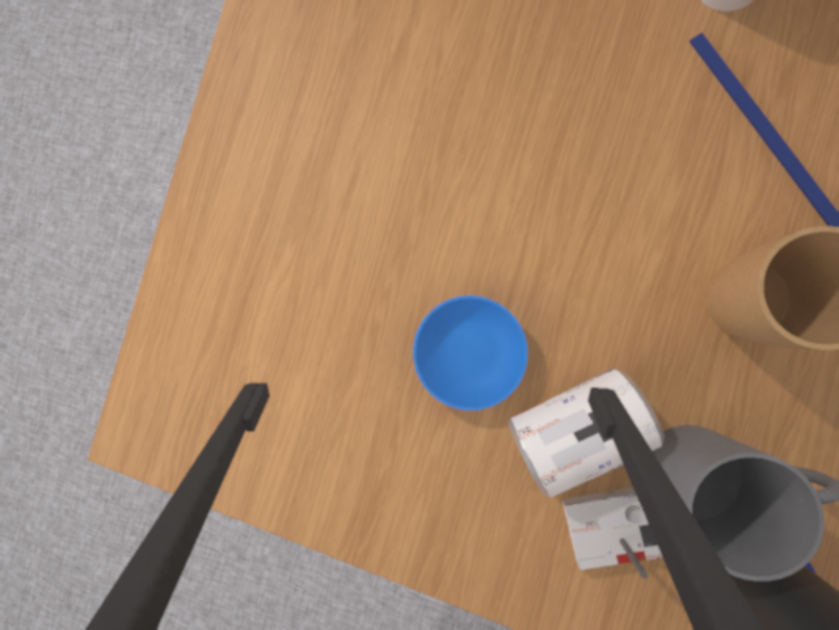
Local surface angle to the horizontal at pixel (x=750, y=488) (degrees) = 90°
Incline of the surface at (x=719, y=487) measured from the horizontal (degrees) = 0°
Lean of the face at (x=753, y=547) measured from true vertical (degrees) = 0°
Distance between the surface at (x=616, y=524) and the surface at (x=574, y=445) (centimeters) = 11 cm
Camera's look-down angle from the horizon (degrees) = 81°
